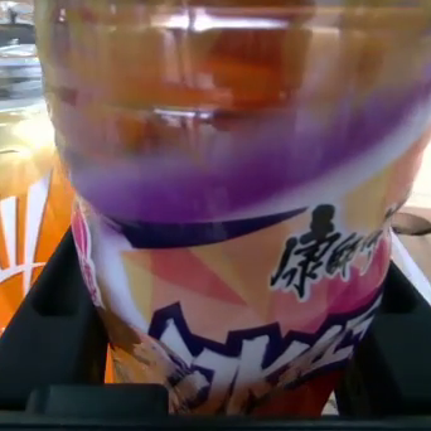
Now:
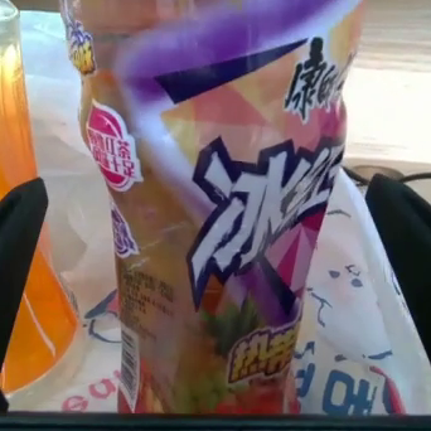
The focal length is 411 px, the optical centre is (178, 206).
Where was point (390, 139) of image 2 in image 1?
[418, 186]
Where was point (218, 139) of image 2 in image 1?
moved
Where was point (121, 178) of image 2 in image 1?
moved
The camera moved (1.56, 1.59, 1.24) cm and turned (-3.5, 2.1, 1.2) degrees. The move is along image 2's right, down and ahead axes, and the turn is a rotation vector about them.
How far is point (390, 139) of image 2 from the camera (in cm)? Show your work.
In image 1: (418, 186)
Lens distortion: small
Without the rotation = (418, 186) rotated by (3.5, -2.1, -1.2) degrees = (399, 157)
Parallax in y = 157 - 139 = 18 px
Pixels from centre = 157 - 206 = -49 px
Depth = (focal length * move down - pixels from centre * move ahead) / parallax = (411 * 1.59 - (-49) * 1.24) / 18 = (653.49 - (-60.76)) / 18 = 714.25 / 18 = 39.7 cm
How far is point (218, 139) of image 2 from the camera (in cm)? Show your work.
In image 1: it moved, so can't triangulate
Estimated depth ≈ 6.6 cm
